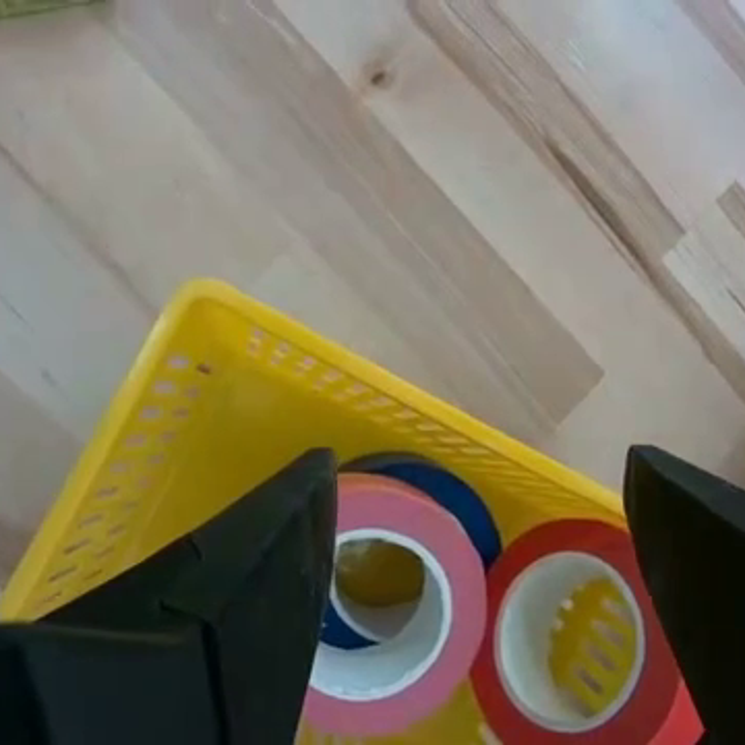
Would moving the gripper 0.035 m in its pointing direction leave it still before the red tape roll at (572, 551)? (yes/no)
yes
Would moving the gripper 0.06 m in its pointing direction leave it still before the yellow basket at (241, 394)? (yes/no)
yes
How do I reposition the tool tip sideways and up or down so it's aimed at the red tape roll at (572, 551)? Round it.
right: 0.03 m; down: 0.05 m
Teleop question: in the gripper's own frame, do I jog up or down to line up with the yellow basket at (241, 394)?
down
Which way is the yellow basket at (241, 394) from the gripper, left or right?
left
